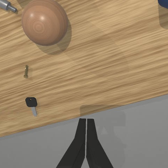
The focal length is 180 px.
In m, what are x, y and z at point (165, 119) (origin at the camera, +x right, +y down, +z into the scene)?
(0.622, 0.269, 1.400)

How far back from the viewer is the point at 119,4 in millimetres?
238

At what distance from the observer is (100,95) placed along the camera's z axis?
1.004ft

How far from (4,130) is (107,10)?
29.5 cm

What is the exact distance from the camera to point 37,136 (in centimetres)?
161.1

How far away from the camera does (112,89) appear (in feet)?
0.980

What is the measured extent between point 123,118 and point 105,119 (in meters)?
0.139

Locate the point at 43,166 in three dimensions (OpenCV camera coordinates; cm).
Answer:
(-39.0, 79.9, 179.8)

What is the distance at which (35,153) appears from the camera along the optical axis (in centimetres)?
172.3

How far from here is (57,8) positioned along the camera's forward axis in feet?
0.687

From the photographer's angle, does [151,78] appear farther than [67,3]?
Yes

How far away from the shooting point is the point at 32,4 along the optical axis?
20.5 centimetres

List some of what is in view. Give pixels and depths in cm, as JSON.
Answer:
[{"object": "ball", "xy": [44, 22], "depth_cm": 20.3}, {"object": "bolt", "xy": [25, 72], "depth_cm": 29.3}, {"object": "key", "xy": [31, 104], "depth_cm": 32.5}, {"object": "plug", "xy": [4, 4], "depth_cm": 24.0}]

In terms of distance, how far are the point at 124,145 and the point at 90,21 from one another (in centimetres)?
149.1

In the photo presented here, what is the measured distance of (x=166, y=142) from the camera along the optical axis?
1.512 metres

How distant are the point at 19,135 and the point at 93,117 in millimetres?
687

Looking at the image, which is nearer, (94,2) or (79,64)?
(94,2)
